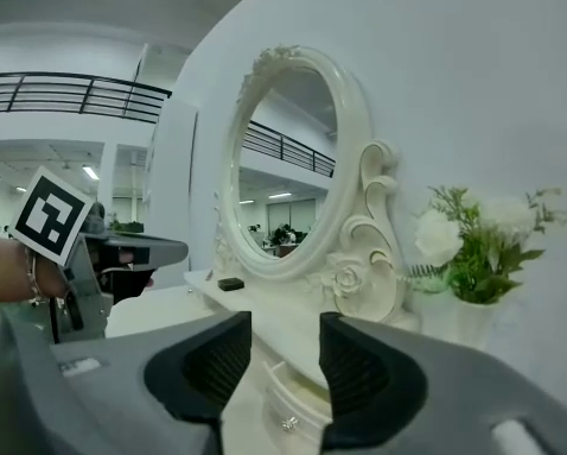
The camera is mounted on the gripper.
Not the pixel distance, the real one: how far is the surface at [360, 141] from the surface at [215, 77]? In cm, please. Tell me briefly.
Between the surface at [360, 141] and the surface at [215, 77], the distance is 116.7cm.
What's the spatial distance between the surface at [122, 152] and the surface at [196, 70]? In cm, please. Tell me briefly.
The surface at [122, 152] and the surface at [196, 70] are 213.7cm apart.
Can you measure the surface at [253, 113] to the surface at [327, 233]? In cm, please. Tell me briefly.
Taking depth into account, the surface at [253, 113] and the surface at [327, 233] are 54.8cm apart.
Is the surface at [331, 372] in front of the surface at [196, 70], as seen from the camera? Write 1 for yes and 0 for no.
1
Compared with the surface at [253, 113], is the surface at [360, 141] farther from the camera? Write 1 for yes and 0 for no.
0
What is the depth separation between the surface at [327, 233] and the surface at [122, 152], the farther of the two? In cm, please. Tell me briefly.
From the camera, the surface at [122, 152] is more distant than the surface at [327, 233] by 197.1cm.
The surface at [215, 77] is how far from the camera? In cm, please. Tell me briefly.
The depth of the surface at [215, 77] is 89.8cm.
